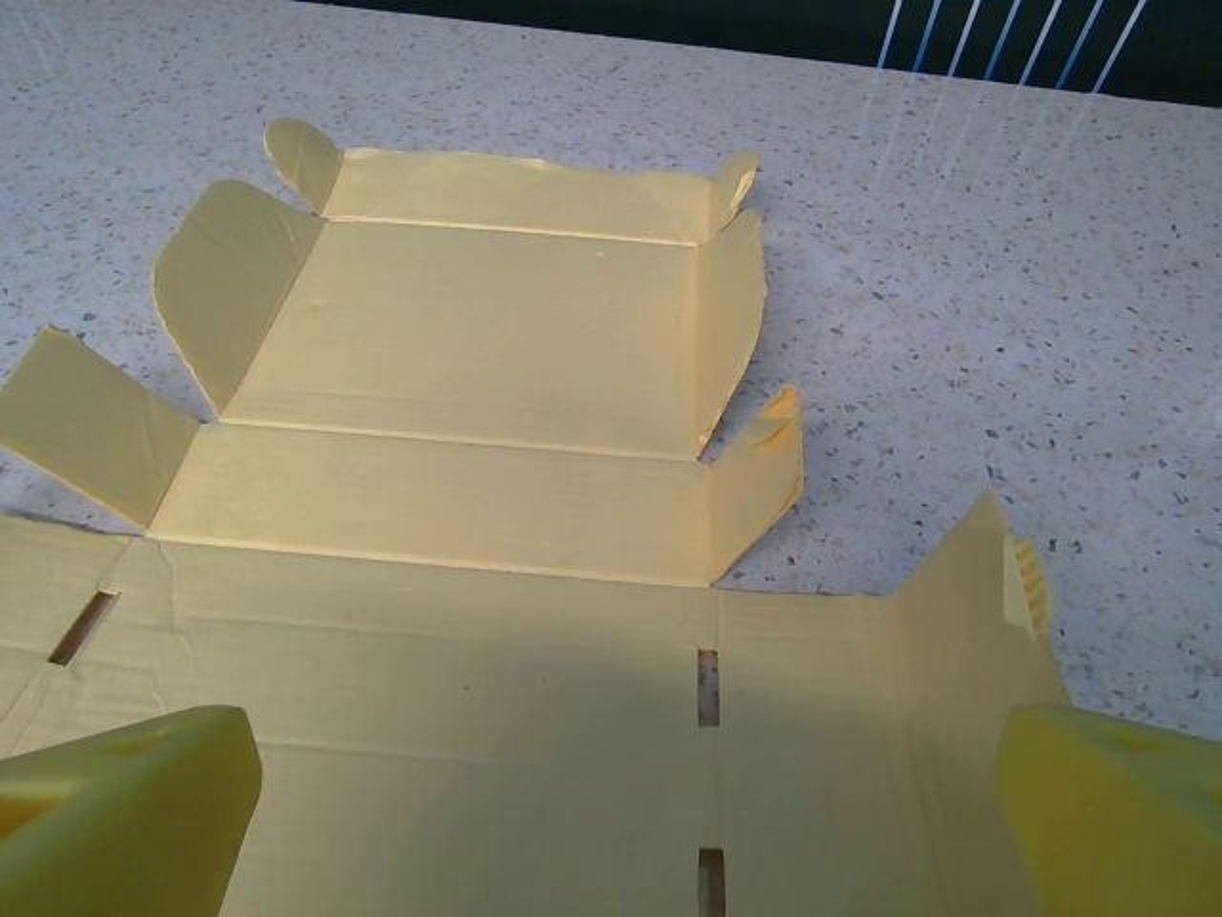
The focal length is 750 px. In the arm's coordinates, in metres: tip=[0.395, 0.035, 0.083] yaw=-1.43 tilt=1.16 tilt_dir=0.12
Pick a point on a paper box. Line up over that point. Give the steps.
Paper box: pixel (497, 344)
Going straight down, the gripper lands at: (606, 872)
Offset right in the image ~ -0.036 m
Offset up in the image ~ 0.153 m
Image right, in the arm's axes = (cos(yaw), sin(yaw)) = (cos(-1.43), sin(-1.43)) = (0.140, -0.990)
Image up, in the arm's axes = (-sin(yaw), cos(yaw)) = (0.990, 0.140)
Move = offset right * image right + offset up * image up = -0.036 * (0.140, -0.990) + 0.153 * (0.990, 0.140) = (0.146, 0.057) m
New position = tip + move = (0.395, 0.035) + (0.146, 0.057) = (0.541, 0.092) m
Length of the move = sqrt(0.146**2 + 0.057**2) = 0.157 m
Already lined up (within 0.02 m)? 0.157 >= 0.02, so no
